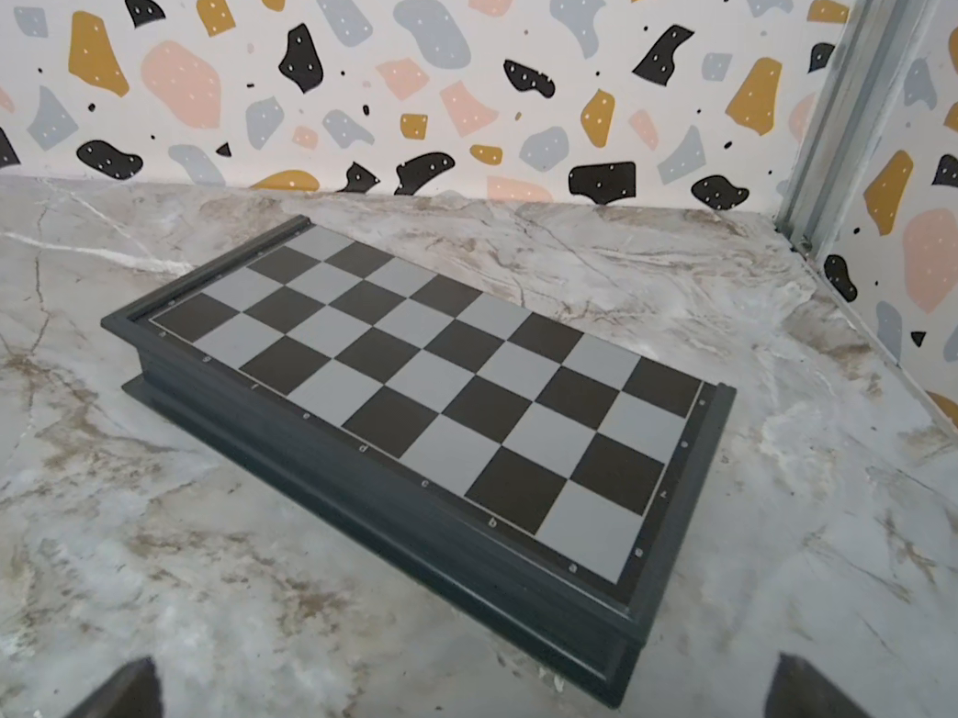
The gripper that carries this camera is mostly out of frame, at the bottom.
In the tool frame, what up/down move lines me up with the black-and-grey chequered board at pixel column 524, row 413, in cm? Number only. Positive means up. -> -4.7
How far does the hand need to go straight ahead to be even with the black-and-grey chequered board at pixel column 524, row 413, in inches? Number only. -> 5.6
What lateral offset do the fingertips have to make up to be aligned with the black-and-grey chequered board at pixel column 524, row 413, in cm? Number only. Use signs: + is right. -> +2.1
